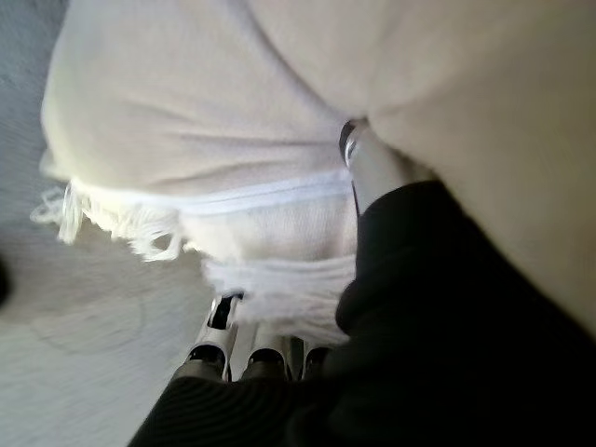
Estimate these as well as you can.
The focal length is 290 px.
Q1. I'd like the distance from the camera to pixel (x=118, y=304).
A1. ~11.5 inches.

